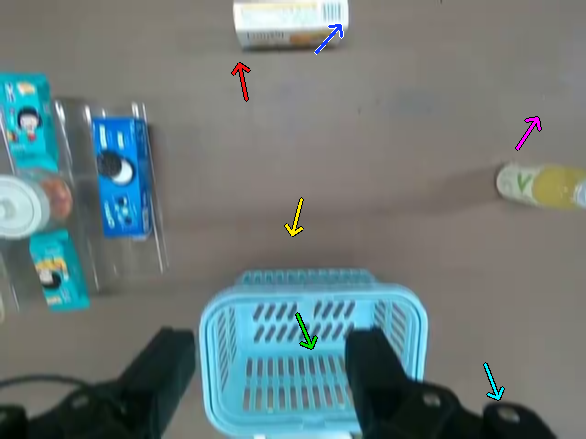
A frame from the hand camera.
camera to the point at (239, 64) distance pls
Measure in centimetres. Somewhere near 57.6 cm.
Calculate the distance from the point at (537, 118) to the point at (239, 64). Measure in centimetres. About 52.9 cm, straight-line.
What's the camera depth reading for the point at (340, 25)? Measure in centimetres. It's about 47.9 cm away.
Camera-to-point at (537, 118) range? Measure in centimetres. Close to 62.4 cm.
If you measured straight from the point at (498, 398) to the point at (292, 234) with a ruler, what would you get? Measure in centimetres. ~57.5 cm
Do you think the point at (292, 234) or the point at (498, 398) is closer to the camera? It's the point at (292, 234).
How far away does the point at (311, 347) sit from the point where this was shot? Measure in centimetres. Roughly 69.4 cm from the viewpoint.
